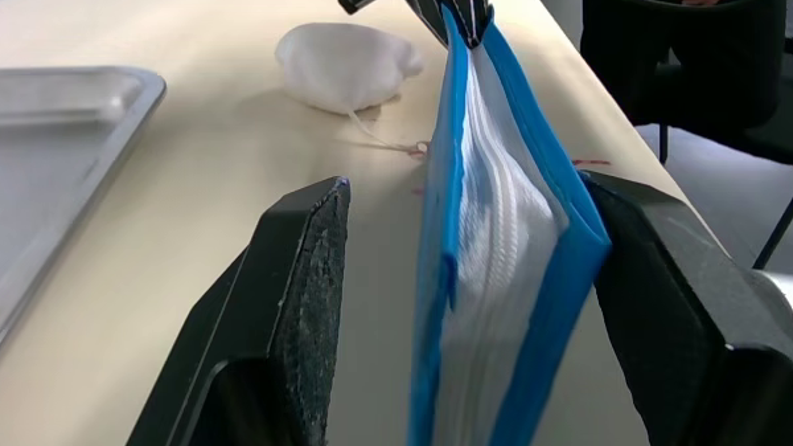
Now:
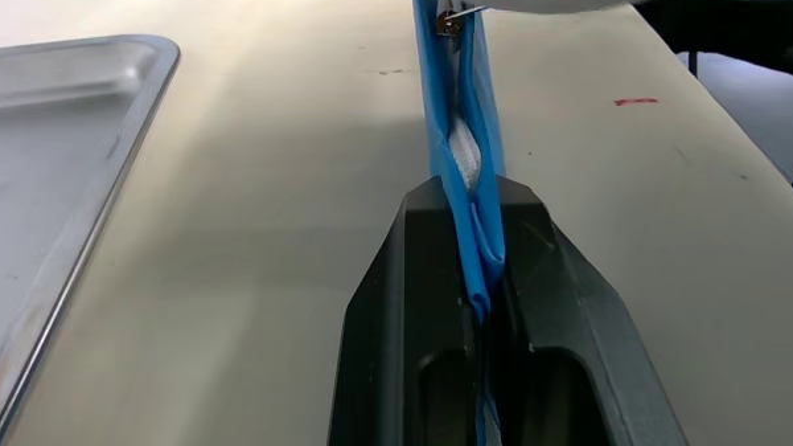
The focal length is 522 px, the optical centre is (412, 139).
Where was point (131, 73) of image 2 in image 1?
[116, 102]
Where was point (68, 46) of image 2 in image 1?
[57, 73]
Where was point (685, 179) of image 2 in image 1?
hidden
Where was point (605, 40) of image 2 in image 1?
[568, 107]
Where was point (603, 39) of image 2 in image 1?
[565, 105]
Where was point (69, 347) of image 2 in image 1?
[21, 355]
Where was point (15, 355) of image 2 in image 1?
out of view
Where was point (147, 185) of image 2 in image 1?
[118, 208]
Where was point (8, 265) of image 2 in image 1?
out of view
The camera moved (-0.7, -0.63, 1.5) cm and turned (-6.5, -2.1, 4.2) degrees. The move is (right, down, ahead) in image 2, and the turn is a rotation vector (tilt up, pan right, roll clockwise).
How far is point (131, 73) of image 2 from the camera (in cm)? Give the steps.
In image 1: (116, 102)
Lens distortion: small
With the camera's turn undone = (116, 102) rotated by (6.5, 2.1, -4.2) degrees = (133, 64)
Parallax in y = 64 − 73 = -9 px, too small to triangulate
Depth by eye ≈ 30.2 cm
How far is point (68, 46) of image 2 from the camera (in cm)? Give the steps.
In image 1: (57, 73)
Lens distortion: small
With the camera's turn undone = (57, 73) rotated by (6.5, 2.1, -4.2) degrees = (72, 40)
Parallax in y = 40 − 46 = -6 px, too small to triangulate
Depth by eye ≈ 30.2 cm
